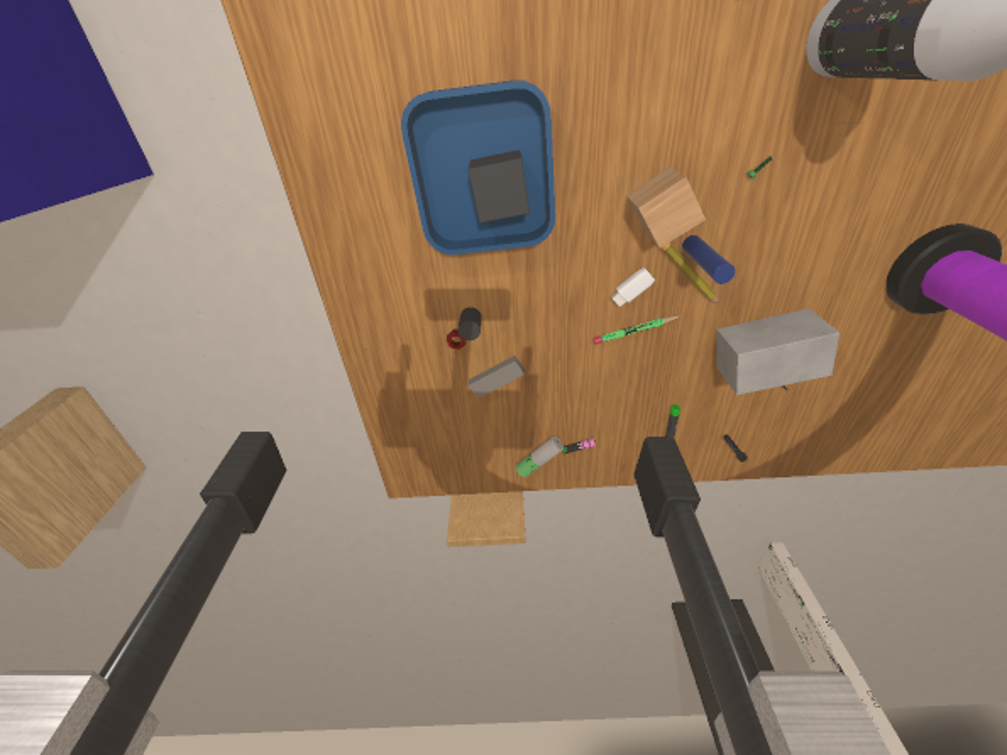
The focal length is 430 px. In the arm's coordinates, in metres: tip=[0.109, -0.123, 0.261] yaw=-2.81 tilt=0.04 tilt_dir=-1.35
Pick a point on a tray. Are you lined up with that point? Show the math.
Tray: pixel (466, 139)
Where the gripper would land: (485, 205)
Gap right in the image: about -0.018 m
Gap up in the image: about 0.043 m
Image right, in the arm's axes = (cos(yaw), sin(yaw)) = (cos(-2.81), sin(-2.81)) = (-0.946, -0.326)
Image up, in the arm's axes = (-sin(yaw), cos(yaw)) = (0.326, -0.946)
Move = gap right * image right + gap up * image up = -0.018 * (-0.946, -0.326) + 0.043 * (0.326, -0.946) = (0.031, -0.035) m
New position = tip + move = (0.109, -0.123) + (0.031, -0.035) = (0.140, -0.158) m
Distance to move = sqrt(0.031^2 + (-0.035)^2) = 0.047 m
Lined up (within 0.02 m)? 0.047 >= 0.02, so no
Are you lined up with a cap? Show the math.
Cap: pixel (469, 324)
Where the gripper would land: (485, 205)
Gap right in the image: about -0.016 m
Gap up in the image: about -0.120 m
Image right, in the arm's axes = (cos(yaw), sin(yaw)) = (cos(-2.81), sin(-2.81)) = (-0.946, -0.326)
Image up, in the arm's axes = (-sin(yaw), cos(yaw)) = (0.326, -0.946)
Move = gap right * image right + gap up * image up = -0.016 * (-0.946, -0.326) + (-0.120) * (0.326, -0.946) = (-0.024, 0.119) m
New position = tip + move = (0.109, -0.123) + (-0.024, 0.119) = (0.085, -0.004) m
Distance to move = sqrt((-0.024)^2 + 0.119^2) = 0.121 m
Lined up (within 0.02 m)? 0.121 >= 0.02, so no
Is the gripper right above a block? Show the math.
Block: pixel (498, 187)
Where the gripper would land: (485, 205)
Gap right in the image: about 0.011 m
Gap up in the image: about 0.015 m
Image right, in the arm's axes = (cos(yaw), sin(yaw)) = (cos(-2.81), sin(-2.81)) = (-0.946, -0.326)
Image up, in the arm's axes = (-sin(yaw), cos(yaw)) = (0.326, -0.946)
Move = gap right * image right + gap up * image up = 0.011 * (-0.946, -0.326) + 0.015 * (0.326, -0.946) = (-0.006, -0.018) m
New position = tip + move = (0.109, -0.123) + (-0.006, -0.018) = (0.103, -0.141) m
Distance to move = sqrt((-0.006)^2 + (-0.018)^2) = 0.019 m
Lined up (within 0.02 m)? 0.019 < 0.02, so yes
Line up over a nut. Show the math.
Nut: pixel (456, 344)
Where the gripper would land: (485, 205)
Gap right in the image: about -0.033 m
Gap up in the image: about -0.161 m
Image right, in the arm's axes = (cos(yaw), sin(yaw)) = (cos(-2.81), sin(-2.81)) = (-0.946, -0.326)
Image up, in the arm's axes = (-sin(yaw), cos(yaw)) = (0.326, -0.946)
Move = gap right * image right + gap up * image up = -0.033 * (-0.946, -0.326) + (-0.161) * (0.326, -0.946) = (-0.021, 0.163) m
New position = tip + move = (0.109, -0.123) + (-0.021, 0.163) = (0.088, 0.040) m
Distance to move = sqrt((-0.021)^2 + 0.163^2) = 0.164 m
Lined up to begin with (within 0.02 m)? 0.164 >= 0.02, so no
